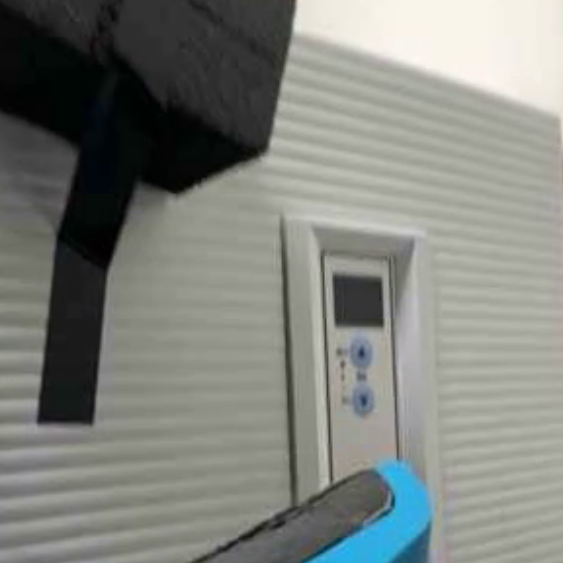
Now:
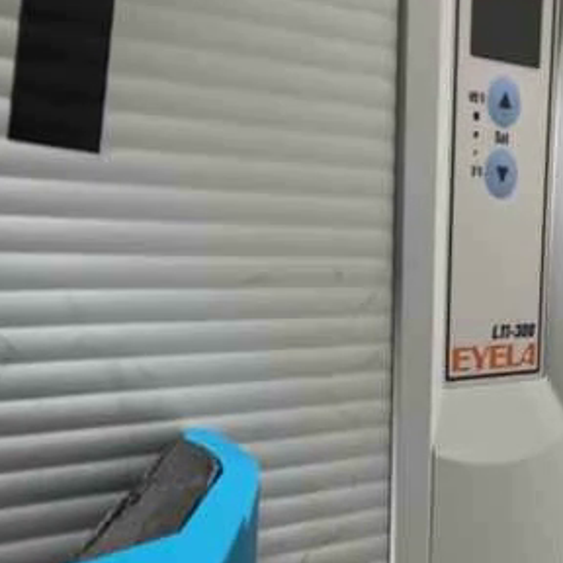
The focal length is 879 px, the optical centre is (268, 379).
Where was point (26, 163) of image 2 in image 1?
[48, 437]
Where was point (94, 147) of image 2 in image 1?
[90, 420]
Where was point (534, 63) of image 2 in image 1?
[380, 324]
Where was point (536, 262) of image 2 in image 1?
[393, 459]
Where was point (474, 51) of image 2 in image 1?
[337, 323]
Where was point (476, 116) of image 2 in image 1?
[342, 364]
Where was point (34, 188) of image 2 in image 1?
[52, 452]
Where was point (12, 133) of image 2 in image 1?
[39, 420]
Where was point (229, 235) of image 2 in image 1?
[178, 467]
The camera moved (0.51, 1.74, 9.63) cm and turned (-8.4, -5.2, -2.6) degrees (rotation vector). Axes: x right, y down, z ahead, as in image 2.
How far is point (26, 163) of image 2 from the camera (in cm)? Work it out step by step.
In image 1: (48, 437)
Lens distortion: small
Without the rotation = (48, 437) rotated by (8.4, 5.2, 2.6) degrees = (131, 300)
Parallax in y = 300 − 163 = 137 px
Pixels from centre = 300 − 379 = -79 px
Depth = (focal length × move down − pixels from centre × move ahead) / parallax = (879 × 1.74 − (-79) × 9.63) / 137 = (1529.46 − (-760.77)) / 137 = 2290.23 / 137 = 16.7 cm
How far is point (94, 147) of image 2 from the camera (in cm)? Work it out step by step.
In image 1: (90, 420)
Lens distortion: small
Without the rotation = (90, 420) rotated by (8.4, 5.2, 2.6) degrees = (173, 285)
Parallax in y = 285 − 147 = 138 px
Pixels from centre = 285 − 379 = -94 px
Depth = (focal length × move down − pixels from centre × move ahead) / parallax = (879 × 1.74 − (-94) × 9.63) / 138 = (1529.46 − (-905.22)) / 138 = 2434.68 / 138 = 17.6 cm
